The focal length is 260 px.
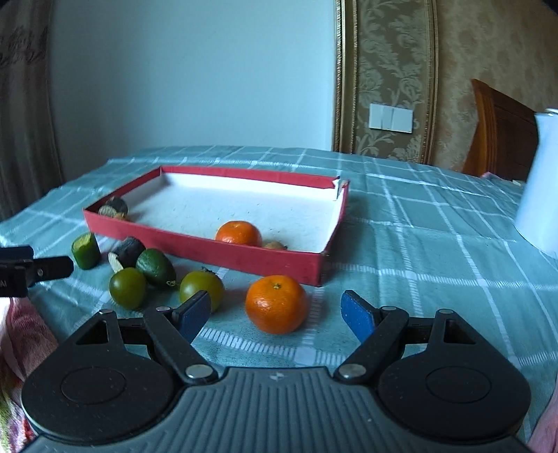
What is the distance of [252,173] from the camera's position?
0.387 metres

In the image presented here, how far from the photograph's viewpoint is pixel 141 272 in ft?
0.646

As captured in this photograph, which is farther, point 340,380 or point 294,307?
point 294,307

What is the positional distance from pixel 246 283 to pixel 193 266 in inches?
2.26

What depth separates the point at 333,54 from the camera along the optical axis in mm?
697

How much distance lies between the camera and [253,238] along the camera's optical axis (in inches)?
9.29

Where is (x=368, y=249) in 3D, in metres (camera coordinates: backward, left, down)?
(-0.266, -0.098, 0.018)

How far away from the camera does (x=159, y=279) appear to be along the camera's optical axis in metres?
0.202

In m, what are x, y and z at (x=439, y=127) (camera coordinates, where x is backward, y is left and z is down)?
(-0.839, -0.657, -0.427)

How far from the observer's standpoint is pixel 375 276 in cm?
22.8

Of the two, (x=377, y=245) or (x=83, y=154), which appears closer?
(x=377, y=245)

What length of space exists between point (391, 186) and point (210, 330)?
0.398 m

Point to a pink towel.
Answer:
(20, 330)

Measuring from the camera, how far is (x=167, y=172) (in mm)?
425

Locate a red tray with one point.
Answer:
(195, 240)

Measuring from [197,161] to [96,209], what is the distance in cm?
31.3

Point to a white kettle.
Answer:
(540,174)

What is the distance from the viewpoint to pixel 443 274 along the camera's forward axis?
0.740ft

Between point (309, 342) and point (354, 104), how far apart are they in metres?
0.814

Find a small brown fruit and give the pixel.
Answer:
(275, 245)

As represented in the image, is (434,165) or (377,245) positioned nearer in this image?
(377,245)
